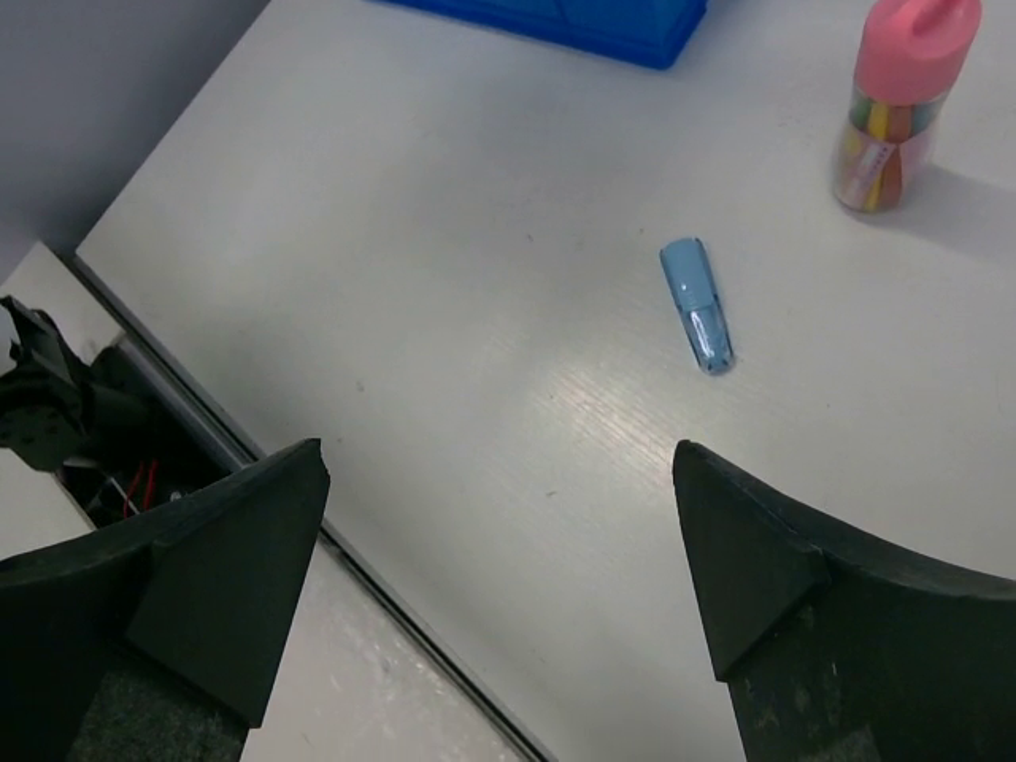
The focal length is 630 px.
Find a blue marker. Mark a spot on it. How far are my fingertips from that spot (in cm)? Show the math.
Where the fingertips would meet: pixel (497, 456), depth: about 14.9 cm
Blue marker: pixel (686, 265), depth: about 37.2 cm
Forward = object depth - fingertip depth = 37.2 - 14.9 = 22.3 cm
Right of the fingertips: about 10.4 cm
Down from the fingertips: about -8.5 cm
Straight-line distance = sqrt(forward^2 + right^2 + down^2) = sqrt(22.3^2 + 10.4^2 + (-8.5)^2) = 26.0 cm
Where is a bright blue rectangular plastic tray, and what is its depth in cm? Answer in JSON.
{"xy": [643, 32], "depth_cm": 41.4}
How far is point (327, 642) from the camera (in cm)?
39.0
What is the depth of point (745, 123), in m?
0.40
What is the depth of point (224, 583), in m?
0.10
